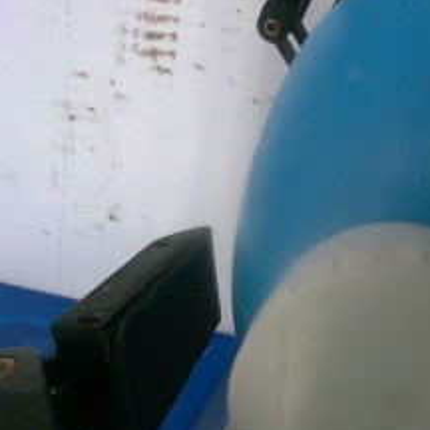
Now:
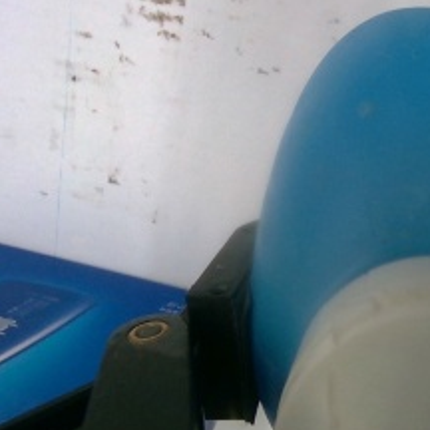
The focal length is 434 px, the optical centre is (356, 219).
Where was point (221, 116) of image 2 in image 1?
[217, 148]
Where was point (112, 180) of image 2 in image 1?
[112, 216]
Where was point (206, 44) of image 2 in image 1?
[199, 77]
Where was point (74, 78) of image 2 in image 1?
[72, 117]
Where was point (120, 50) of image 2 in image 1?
[115, 88]
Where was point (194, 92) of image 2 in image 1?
[189, 125]
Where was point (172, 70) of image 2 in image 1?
[166, 105]
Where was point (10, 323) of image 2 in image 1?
hidden
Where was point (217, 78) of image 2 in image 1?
[212, 110]
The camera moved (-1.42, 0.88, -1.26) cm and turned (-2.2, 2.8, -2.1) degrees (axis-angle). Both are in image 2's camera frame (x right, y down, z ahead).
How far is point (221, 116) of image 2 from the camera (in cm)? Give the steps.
Match in image 1: (217, 148)
Lens distortion: small
Corrected for the turn = (217, 148) rotated by (2.2, -2.8, 2.1) degrees = (195, 124)
Shift in x = 195 - 221 = -26 px
Pixels from centre = 195 - 356 = -161 px
Depth = (focal length * move right - pixels from centre * move ahead) / shift = (434 * (-1.42) - (-161) * (-1.26)) / (-26) = (-616.28 - 202.86) / (-26) = -819.14 / (-26) = 31.5 cm
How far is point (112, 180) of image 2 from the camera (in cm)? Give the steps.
Match in image 1: (112, 216)
Lens distortion: small
Corrected for the turn = (112, 216) rotated by (2.2, -2.8, 2.1) degrees = (83, 189)
Shift in x = 83 - 112 = -29 px
Pixels from centre = 83 - 356 = -273 px
Depth = (focal length * move right - pixels from centre * move ahead) / shift = (434 * (-1.42) - (-273) * (-1.26)) / (-29) = (-616.28 - 343.98) / (-29) = -960.26 / (-29) = 33.1 cm
